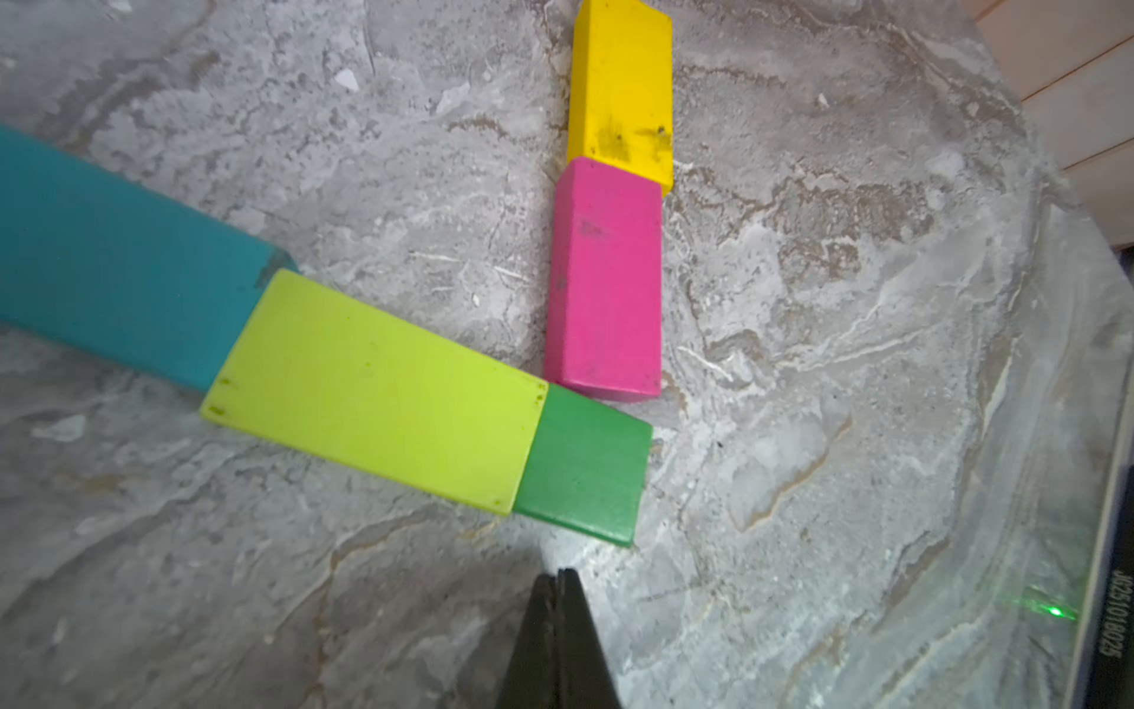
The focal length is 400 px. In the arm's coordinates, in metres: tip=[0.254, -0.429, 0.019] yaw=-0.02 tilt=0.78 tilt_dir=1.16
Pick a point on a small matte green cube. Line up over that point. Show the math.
Small matte green cube: at (583, 477)
Spot straight below the gripper: (551, 583)
Error right in the image ~ 0.003 m
Error up in the image ~ 0.024 m
Image right, in the arm's axes = (cos(yaw), sin(yaw)) = (cos(-0.02), sin(-0.02)) = (1.000, -0.020)
Image up, in the arm's axes = (-sin(yaw), cos(yaw)) = (0.020, 1.000)
Move = error right * image right + error up * image up = 0.003 * (1.000, -0.020) + 0.024 * (0.020, 1.000) = (0.003, 0.024) m
Target = tip + move = (0.254, -0.429) + (0.003, 0.024) = (0.257, -0.405) m
Length of the move = sqrt(0.003**2 + 0.024**2) = 0.024 m
Already lined up (within 0.02 m)? 0.024 >= 0.02, so no
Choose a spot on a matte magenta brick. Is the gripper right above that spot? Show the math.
Matte magenta brick: at (603, 282)
Spot straight below the gripper: (551, 583)
Error right in the image ~ 0.009 m
Error up in the image ~ 0.069 m
Image right, in the arm's axes = (cos(yaw), sin(yaw)) = (cos(-0.02), sin(-0.02)) = (1.000, -0.020)
Image up, in the arm's axes = (-sin(yaw), cos(yaw)) = (0.020, 1.000)
Move = error right * image right + error up * image up = 0.009 * (1.000, -0.020) + 0.069 * (0.020, 1.000) = (0.010, 0.069) m
Target = tip + move = (0.254, -0.429) + (0.010, 0.069) = (0.264, -0.360) m
Length of the move = sqrt(0.010**2 + 0.069**2) = 0.070 m
Lined up (within 0.02 m)? 0.070 >= 0.02, so no
